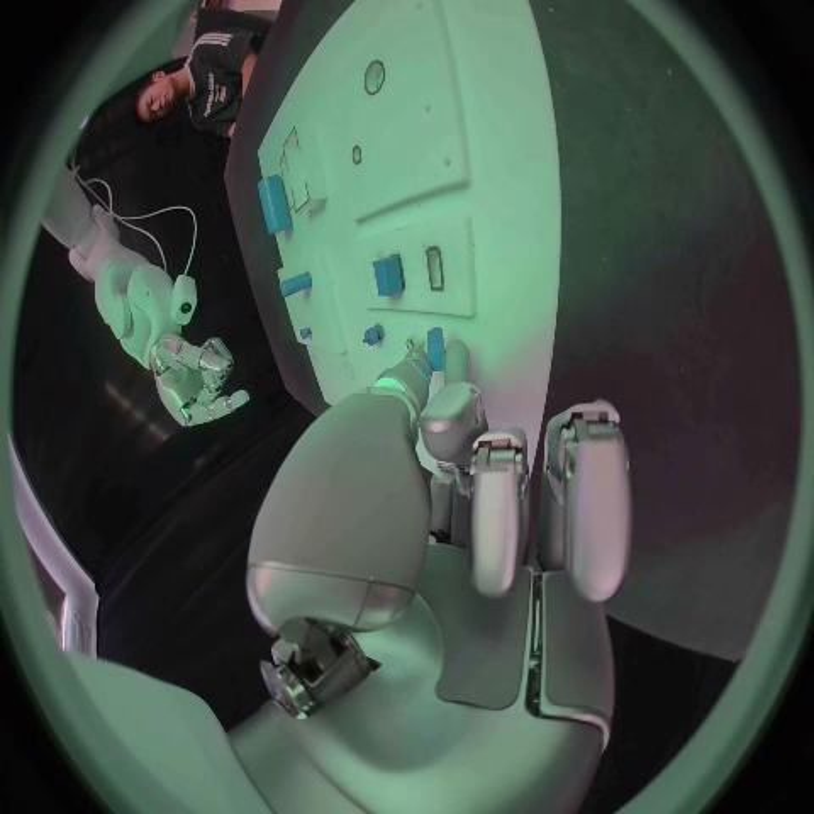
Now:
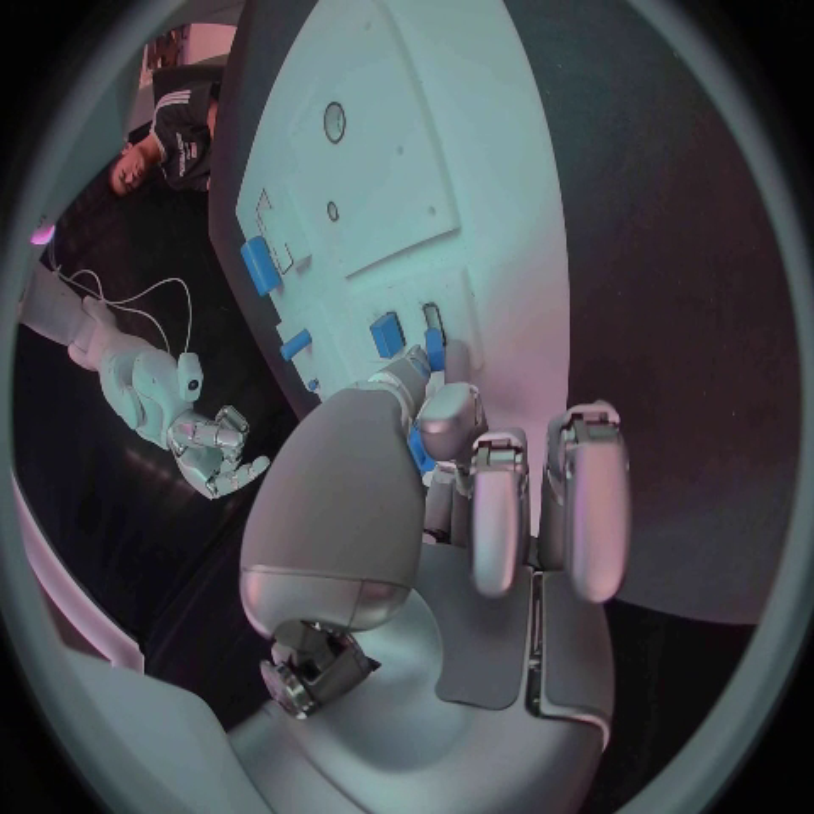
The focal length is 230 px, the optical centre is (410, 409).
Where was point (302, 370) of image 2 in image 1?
[296, 317]
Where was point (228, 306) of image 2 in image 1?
[229, 253]
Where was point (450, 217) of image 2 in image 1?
[462, 170]
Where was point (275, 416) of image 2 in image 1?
[260, 374]
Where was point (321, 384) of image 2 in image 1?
[313, 333]
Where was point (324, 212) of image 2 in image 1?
[349, 155]
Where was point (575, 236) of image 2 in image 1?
[570, 203]
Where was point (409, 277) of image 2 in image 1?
[417, 221]
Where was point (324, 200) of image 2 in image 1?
[351, 144]
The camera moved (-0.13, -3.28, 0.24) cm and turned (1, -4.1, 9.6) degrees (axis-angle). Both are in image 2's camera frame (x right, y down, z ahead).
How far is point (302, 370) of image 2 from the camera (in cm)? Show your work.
Same point in image 1: (296, 317)
Lens distortion: too large to triangulate
Depth by eye ≈ 33.9 cm
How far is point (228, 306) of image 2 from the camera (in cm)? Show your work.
Same point in image 1: (229, 253)
Lens distortion: too large to triangulate
Depth by eye ≈ 84.6 cm
